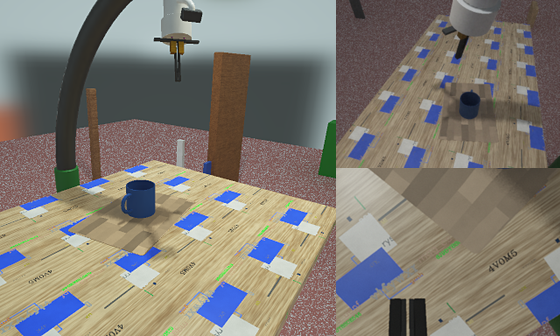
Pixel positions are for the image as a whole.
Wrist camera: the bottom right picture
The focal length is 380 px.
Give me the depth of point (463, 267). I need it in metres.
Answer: 0.551 metres
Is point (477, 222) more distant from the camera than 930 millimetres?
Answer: No
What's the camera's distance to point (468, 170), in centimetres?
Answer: 49.8 centimetres
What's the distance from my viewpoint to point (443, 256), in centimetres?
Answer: 54.0 centimetres
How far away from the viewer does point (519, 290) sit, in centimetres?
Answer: 57.7 centimetres
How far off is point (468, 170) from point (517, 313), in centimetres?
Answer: 23.5 centimetres
